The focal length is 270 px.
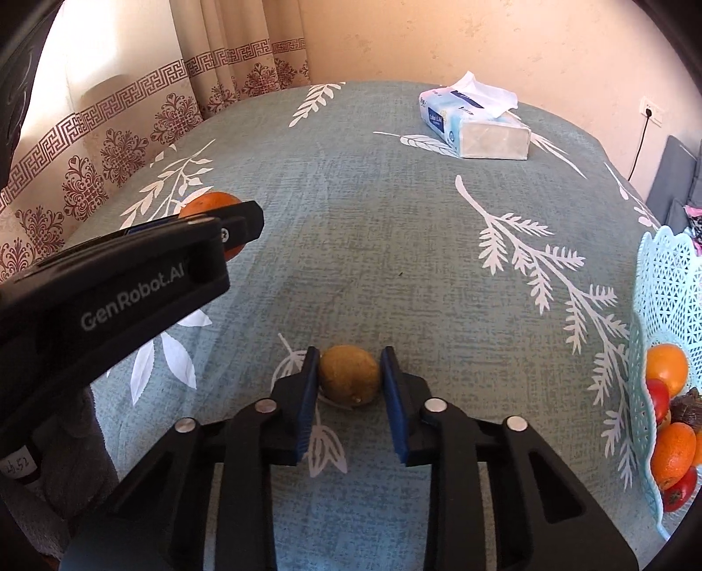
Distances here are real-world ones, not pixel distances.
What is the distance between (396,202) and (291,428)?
0.174m

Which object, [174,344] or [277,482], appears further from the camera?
[174,344]

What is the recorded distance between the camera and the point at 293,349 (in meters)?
0.136

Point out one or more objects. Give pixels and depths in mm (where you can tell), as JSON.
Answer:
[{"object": "lemon", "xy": [350, 380], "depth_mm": 105}, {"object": "basket", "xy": [671, 281]}]

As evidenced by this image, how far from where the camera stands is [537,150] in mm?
244

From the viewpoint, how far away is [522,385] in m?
0.108

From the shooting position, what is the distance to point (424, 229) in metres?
0.177

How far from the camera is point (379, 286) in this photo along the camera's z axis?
0.154 m

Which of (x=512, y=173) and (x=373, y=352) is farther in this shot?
(x=512, y=173)

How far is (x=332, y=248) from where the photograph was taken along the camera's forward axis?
17.6 centimetres

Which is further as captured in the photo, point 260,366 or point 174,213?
point 174,213

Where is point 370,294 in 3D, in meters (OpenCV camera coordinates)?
(0.013, 0.003, 0.152)

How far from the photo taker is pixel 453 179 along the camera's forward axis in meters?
0.207

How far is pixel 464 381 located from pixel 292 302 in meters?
0.103

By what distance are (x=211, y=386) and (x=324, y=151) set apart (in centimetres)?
24.1

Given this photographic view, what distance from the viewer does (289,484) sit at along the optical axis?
0.095 m

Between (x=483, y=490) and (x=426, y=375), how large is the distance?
6.5 cm

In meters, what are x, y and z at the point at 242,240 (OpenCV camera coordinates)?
(-0.044, -0.020, 0.106)
